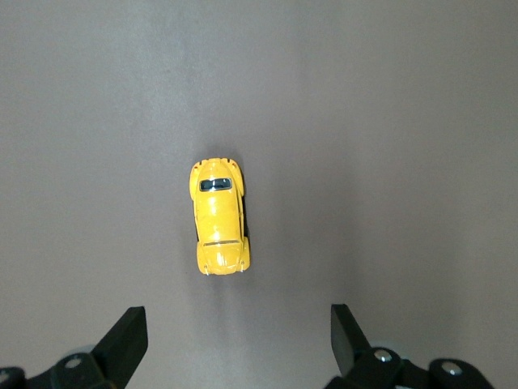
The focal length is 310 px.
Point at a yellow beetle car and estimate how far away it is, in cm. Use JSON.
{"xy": [216, 188], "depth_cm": 26.2}
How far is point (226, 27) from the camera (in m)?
0.268
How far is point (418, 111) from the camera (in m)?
0.294
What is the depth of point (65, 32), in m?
0.259
